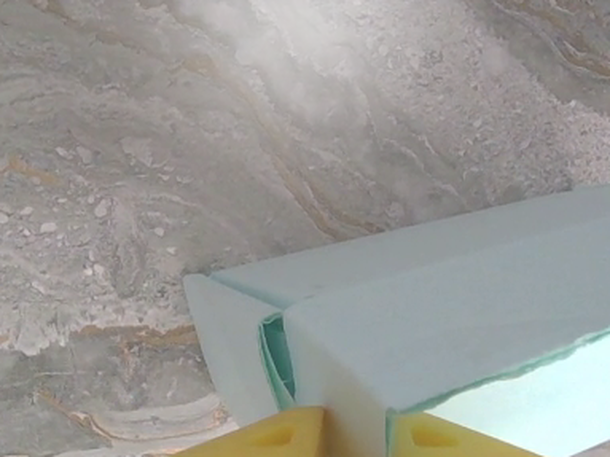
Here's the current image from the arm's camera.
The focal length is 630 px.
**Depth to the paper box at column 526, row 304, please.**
101 millimetres

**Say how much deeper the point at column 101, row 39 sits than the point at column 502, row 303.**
93 millimetres

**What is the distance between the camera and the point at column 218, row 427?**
202 millimetres

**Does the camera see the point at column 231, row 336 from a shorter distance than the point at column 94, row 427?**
yes

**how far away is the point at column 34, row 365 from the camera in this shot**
187 millimetres

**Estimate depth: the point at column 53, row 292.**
189 millimetres

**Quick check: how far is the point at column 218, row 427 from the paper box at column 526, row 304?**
129 millimetres

